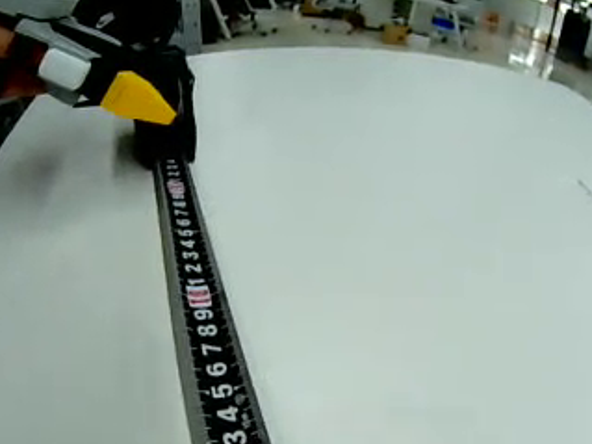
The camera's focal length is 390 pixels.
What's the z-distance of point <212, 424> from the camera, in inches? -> 4.9 in.
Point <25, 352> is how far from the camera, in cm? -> Point <25, 352> sits about 14.5 cm away.
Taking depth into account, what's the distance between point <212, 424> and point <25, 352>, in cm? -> About 10.1 cm.
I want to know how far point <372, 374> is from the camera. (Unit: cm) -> About 14.9 cm from the camera.
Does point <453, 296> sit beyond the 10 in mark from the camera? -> No
